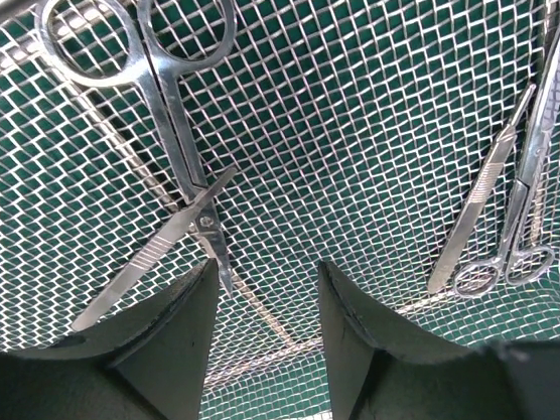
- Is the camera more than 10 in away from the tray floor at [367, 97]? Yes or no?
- No
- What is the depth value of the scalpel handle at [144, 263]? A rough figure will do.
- Roughly 0.18 m
